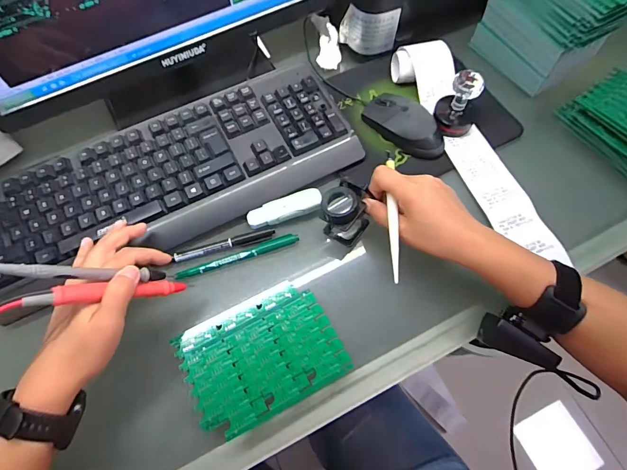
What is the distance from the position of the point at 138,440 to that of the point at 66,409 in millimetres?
89

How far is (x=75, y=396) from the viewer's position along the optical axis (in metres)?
0.30

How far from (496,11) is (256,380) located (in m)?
0.55

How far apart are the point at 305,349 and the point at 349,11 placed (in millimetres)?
429

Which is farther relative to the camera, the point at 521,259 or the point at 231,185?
the point at 231,185

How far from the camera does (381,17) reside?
48.8 centimetres

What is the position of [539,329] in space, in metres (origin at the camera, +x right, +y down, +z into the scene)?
(0.207, 0.087, 0.345)

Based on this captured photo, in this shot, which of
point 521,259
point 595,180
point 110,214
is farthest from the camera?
point 595,180

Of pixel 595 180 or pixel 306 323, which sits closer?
pixel 306 323

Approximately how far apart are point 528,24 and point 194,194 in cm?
46.2

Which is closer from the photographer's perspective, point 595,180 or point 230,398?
point 230,398

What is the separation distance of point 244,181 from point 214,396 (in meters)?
0.23

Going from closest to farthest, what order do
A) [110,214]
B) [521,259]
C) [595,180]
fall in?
1. [521,259]
2. [110,214]
3. [595,180]

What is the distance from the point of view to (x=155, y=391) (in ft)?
1.25

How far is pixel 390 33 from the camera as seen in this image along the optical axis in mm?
512

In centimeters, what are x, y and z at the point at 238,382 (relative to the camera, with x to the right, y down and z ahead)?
(-6.9, 13.6, 34.7)

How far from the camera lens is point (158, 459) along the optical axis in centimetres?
34.7

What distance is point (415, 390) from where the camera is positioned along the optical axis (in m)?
1.01

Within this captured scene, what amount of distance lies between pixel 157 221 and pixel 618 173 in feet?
1.78

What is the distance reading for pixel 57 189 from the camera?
1.367 feet

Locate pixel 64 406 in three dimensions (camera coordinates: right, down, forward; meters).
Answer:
(-0.196, 0.135, 0.296)

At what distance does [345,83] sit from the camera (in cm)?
53.1

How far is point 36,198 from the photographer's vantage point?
413mm
